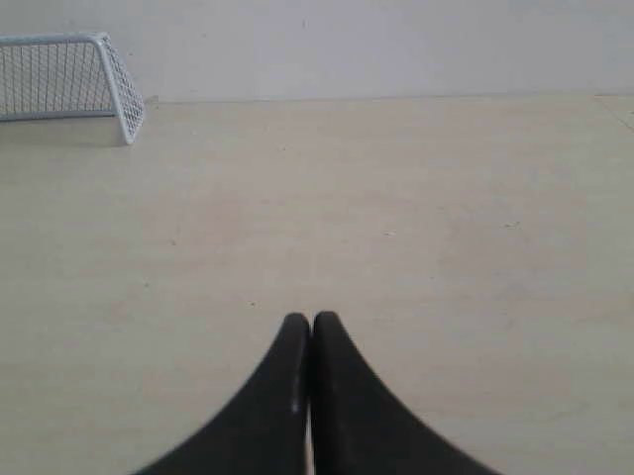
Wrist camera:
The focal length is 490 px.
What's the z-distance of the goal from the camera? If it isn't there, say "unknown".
62.0 cm

